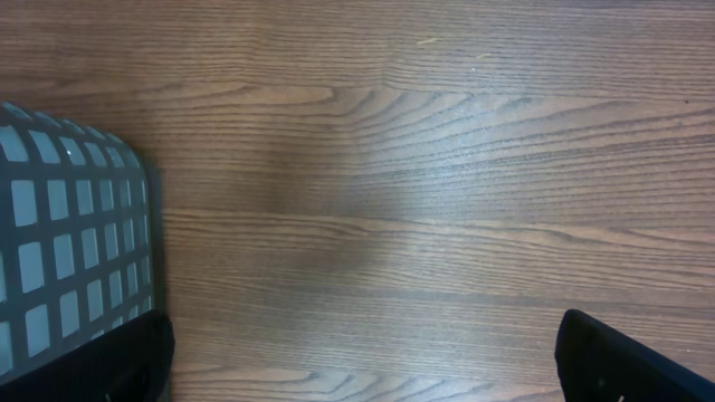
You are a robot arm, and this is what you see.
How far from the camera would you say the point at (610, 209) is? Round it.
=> Close to 35 cm.
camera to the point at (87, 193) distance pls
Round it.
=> The camera is 25 cm from the point at (87, 193).
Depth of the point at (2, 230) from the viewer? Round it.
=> Estimated at 19 cm.
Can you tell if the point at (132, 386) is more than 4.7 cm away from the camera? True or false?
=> True.
